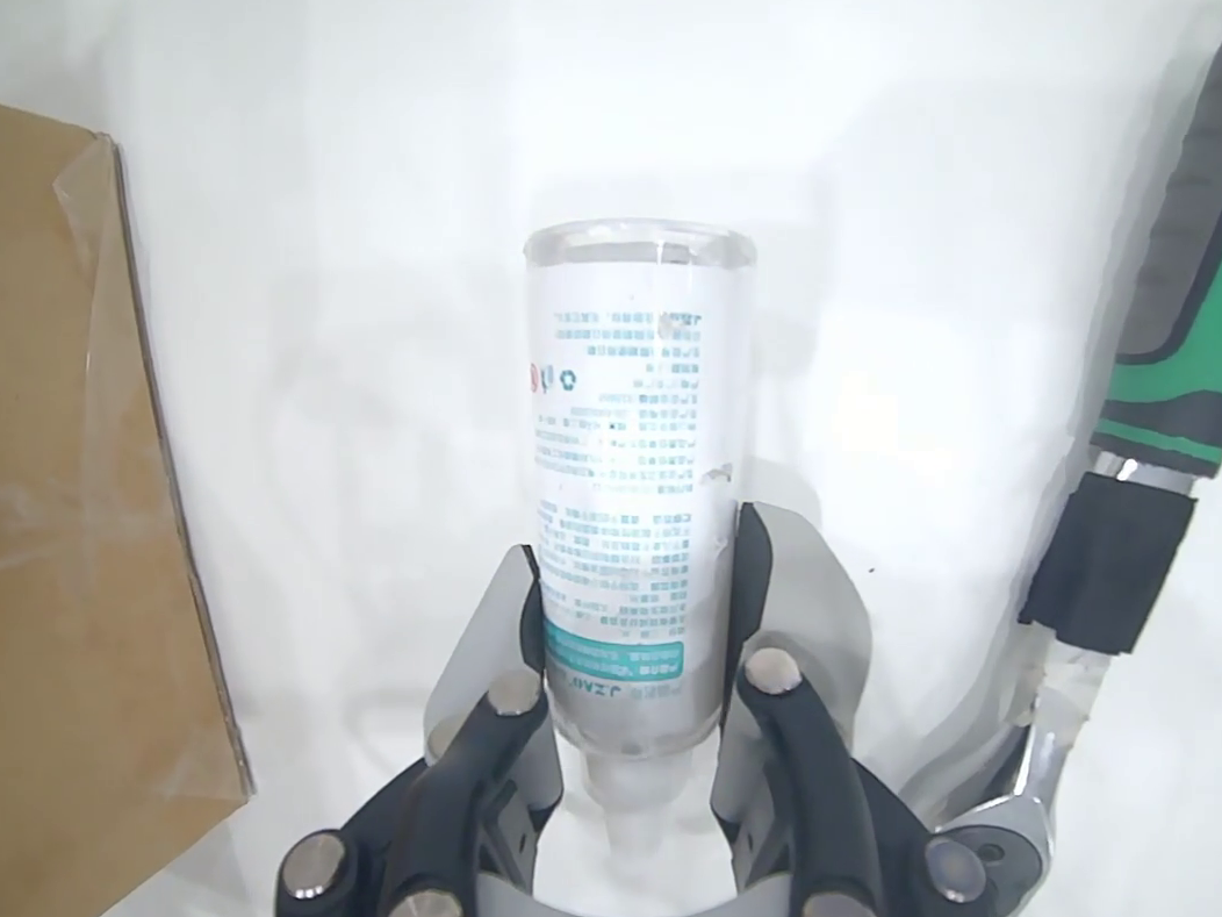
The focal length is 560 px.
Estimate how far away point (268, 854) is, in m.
0.225
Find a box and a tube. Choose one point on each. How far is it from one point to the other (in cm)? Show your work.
Box: at (84, 731), depth ≈ 15.5 cm
Tube: at (641, 319), depth ≈ 7.8 cm
Gap in the image plane ≈ 18.5 cm
Depth gap = 15.5 - 7.8 = 7.7 cm
Straight-line distance = √(gap in the image plane² + depth gap²) = √(18.5² + 7.7²) = 20.0 cm
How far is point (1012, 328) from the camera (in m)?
0.111
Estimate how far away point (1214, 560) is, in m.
0.112
